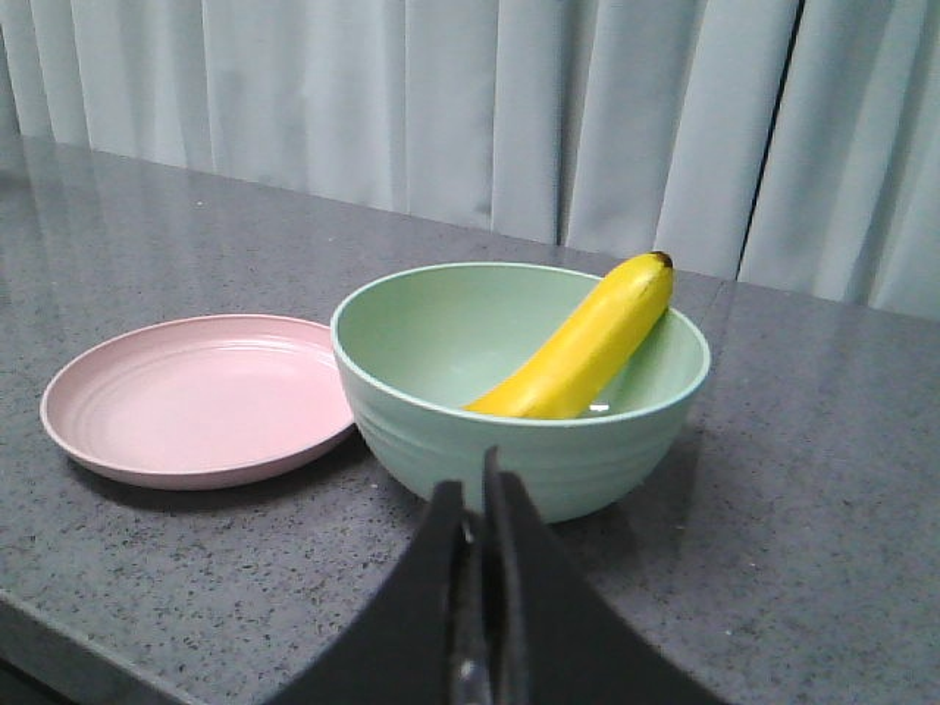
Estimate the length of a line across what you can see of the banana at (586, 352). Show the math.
Physical size ~ 4.1 cm
Edges: (561, 325), (610, 378)
Apparent size = sqrt((610 - 561)**2 + (378 - 325)**2) = 72 px
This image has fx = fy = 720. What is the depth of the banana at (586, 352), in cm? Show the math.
Distance from the camera = focal length * physical size / apparent size = 720 * 4.1 / 72 = 41.0 cm
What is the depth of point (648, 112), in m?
0.749
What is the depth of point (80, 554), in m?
0.350
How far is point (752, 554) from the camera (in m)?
0.379
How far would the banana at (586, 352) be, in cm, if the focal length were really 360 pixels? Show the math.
Distance from the camera = focal length * physical size / apparent size = 360 * 4.1 / 72 = 20.5 cm
